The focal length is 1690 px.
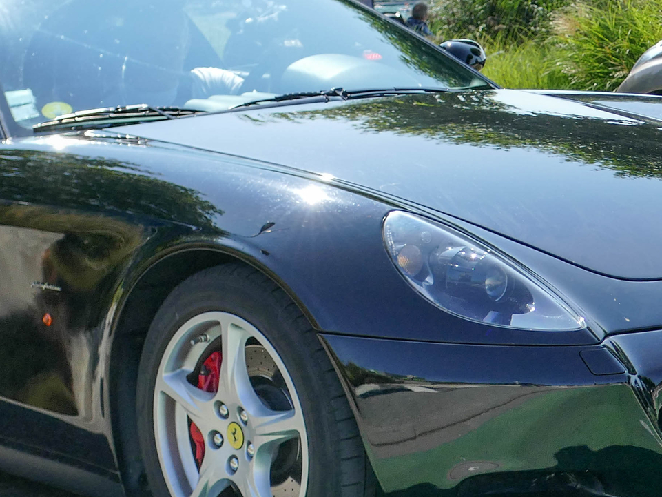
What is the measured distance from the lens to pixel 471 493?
3223 millimetres

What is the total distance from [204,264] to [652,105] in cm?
165

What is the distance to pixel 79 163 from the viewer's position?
395cm

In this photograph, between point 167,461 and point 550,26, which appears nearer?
point 167,461

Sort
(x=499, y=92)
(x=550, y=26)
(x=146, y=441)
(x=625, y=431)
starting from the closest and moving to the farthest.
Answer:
(x=625, y=431)
(x=146, y=441)
(x=499, y=92)
(x=550, y=26)

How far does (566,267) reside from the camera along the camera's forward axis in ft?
10.9

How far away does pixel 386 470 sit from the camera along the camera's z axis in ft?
10.7

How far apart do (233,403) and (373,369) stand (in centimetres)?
41

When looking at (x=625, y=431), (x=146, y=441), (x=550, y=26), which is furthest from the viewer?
(x=550, y=26)

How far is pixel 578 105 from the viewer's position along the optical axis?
4.60 meters

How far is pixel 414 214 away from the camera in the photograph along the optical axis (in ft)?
11.2

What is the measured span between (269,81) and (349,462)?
1.44m

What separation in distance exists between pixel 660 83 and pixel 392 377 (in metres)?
8.15

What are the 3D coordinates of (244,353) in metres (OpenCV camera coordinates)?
(-0.18, 0.22, 3.52)

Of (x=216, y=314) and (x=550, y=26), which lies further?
(x=550, y=26)

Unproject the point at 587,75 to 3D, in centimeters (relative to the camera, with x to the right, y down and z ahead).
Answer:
(239, -161, 1569)

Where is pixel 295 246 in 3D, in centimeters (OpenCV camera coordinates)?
(-7, 0, 340)

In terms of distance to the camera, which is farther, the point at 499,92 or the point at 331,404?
the point at 499,92

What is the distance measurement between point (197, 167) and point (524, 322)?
0.91 meters

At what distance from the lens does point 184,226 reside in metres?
3.59

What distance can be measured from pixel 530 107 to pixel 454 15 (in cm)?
1758

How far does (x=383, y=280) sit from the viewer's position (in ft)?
10.8

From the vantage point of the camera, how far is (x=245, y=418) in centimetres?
350
